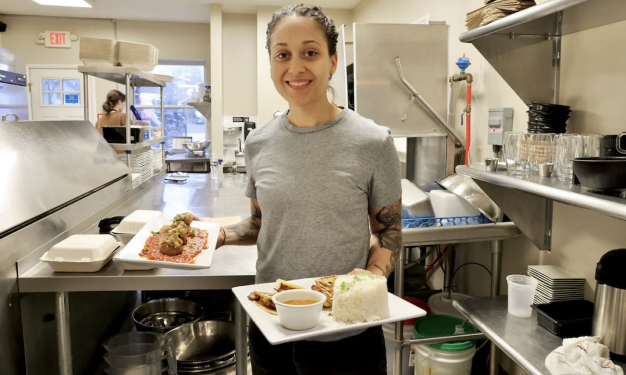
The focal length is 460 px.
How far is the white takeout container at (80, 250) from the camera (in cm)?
154.7
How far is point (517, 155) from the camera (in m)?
1.78
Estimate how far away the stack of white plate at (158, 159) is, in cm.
418.0
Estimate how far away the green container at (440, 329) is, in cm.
249.4
